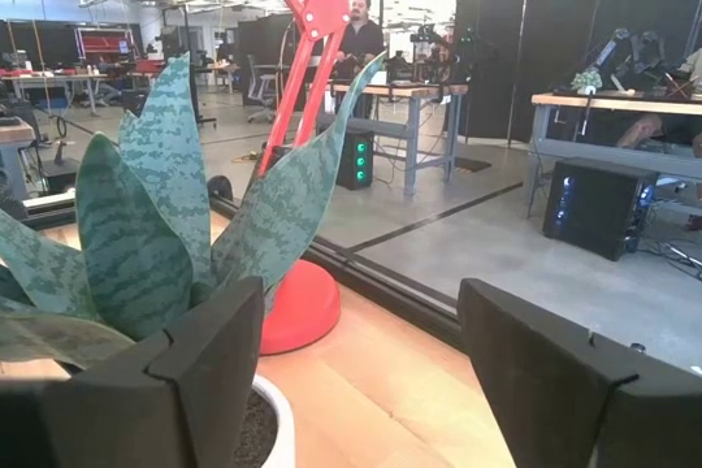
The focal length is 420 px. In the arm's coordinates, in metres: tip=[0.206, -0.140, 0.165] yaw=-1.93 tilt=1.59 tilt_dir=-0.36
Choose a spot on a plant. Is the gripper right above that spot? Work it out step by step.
Plant: at (37, 291)
Going straight down, the gripper lands: below the image
Gap right in the image ≈ -0.109 m
Gap up in the image ≈ 0.032 m
Image right, in the arm's axes = (cos(yaw), sin(yaw)) = (cos(-1.93), sin(-1.93)) = (-0.352, -0.936)
Image up, in the arm's axes = (-sin(yaw), cos(yaw)) = (0.936, -0.352)
Move = gap right * image right + gap up * image up = -0.109 * (-0.352, -0.936) + 0.032 * (0.936, -0.352) = (0.068, 0.091) m
Goal = tip + move = (0.206, -0.140) + (0.068, 0.091) = (0.274, -0.049) m
Distance to move = sqrt(0.068^2 + 0.091^2) = 0.114 m
Lined up (within 0.02 m)? 0.114 >= 0.02, so no
